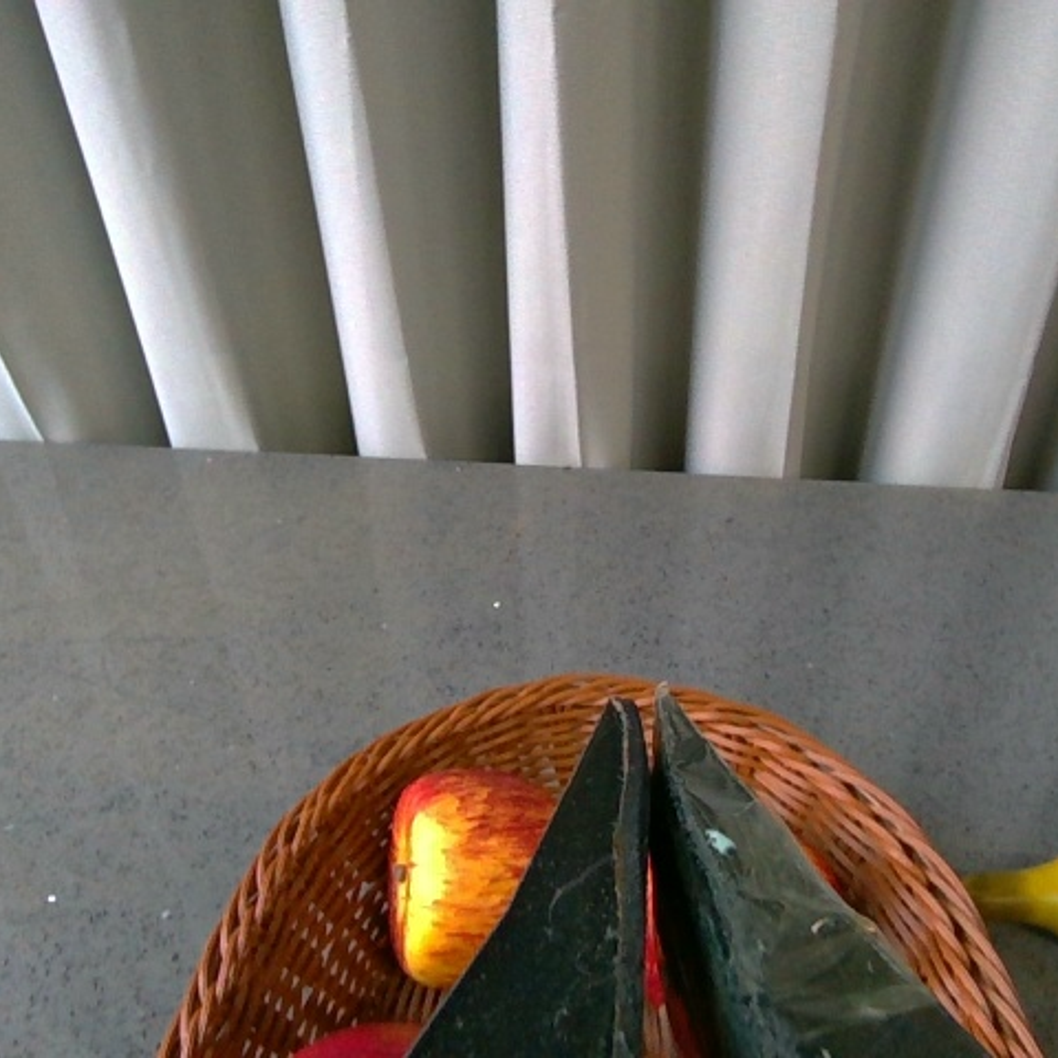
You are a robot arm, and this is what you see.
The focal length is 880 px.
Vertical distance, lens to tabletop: 31.4 cm.
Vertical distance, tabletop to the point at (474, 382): 5.9 cm.
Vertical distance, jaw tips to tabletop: 24.0 cm.
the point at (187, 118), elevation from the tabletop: 23.9 cm.
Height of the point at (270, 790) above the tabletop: 0.0 cm.
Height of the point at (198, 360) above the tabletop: 8.2 cm.
